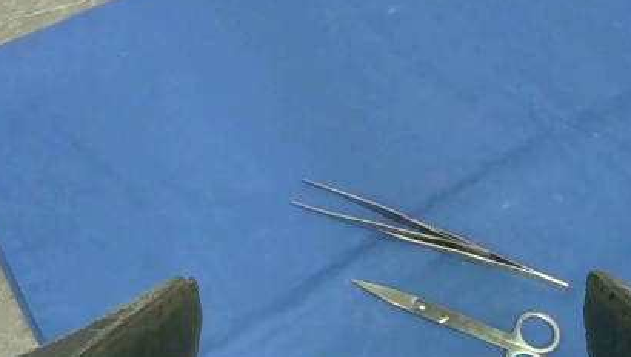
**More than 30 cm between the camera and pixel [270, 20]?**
yes

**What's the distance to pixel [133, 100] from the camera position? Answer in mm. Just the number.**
509

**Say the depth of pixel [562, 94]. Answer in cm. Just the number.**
49.4

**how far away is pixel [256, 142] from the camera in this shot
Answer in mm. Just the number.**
486

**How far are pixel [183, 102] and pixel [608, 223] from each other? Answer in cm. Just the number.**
31.7

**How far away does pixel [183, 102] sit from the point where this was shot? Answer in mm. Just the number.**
506

